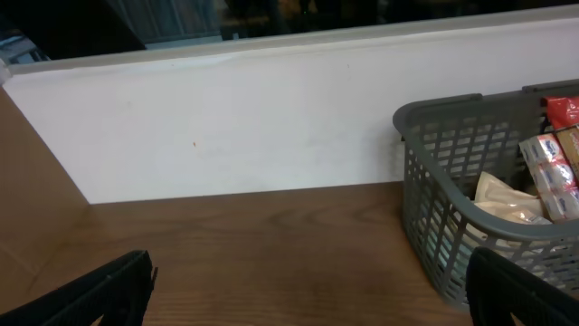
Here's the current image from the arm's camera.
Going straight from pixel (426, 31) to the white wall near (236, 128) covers 42.9 centimetres.
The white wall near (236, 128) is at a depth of 66.3 centimetres.
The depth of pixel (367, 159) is 71.9 centimetres.
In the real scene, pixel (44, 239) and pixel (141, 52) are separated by 48.3 centimetres, point to point.
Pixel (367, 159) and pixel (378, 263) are 24.8 centimetres apart.
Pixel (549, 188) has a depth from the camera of 53.6 centimetres.
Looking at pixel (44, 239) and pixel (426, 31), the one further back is pixel (44, 239).
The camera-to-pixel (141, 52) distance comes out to 59.9 centimetres.
